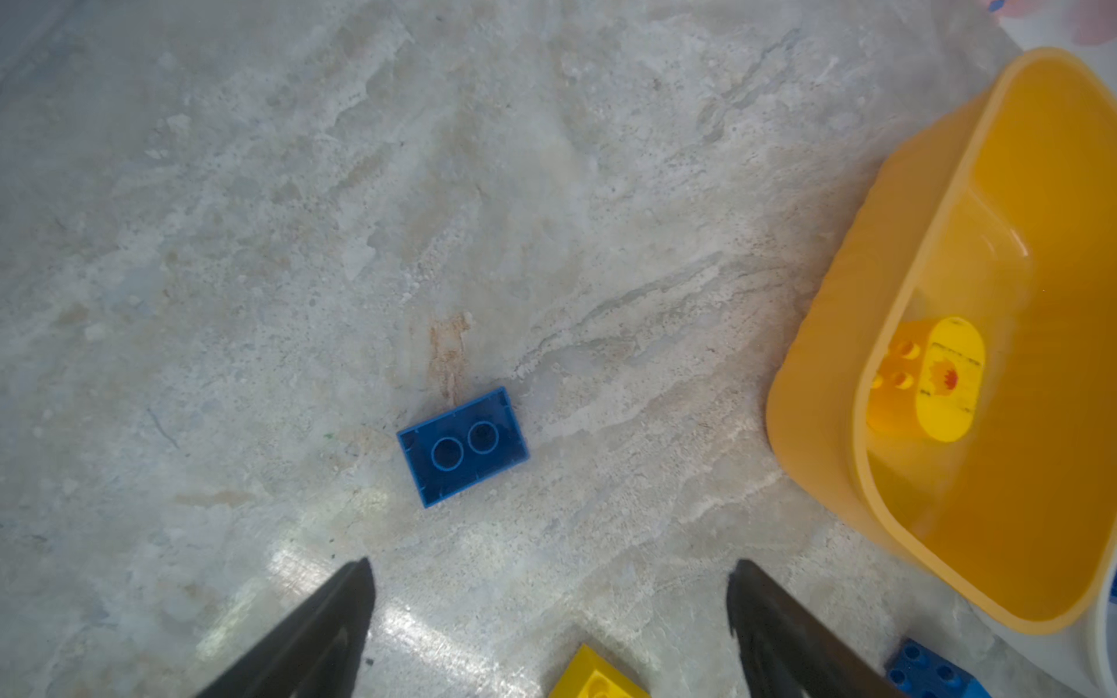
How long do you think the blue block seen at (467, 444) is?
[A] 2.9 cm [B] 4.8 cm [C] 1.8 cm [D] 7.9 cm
[B]
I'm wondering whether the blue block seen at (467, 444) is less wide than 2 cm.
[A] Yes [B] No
[B]
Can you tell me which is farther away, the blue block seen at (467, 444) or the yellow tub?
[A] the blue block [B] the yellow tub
[B]
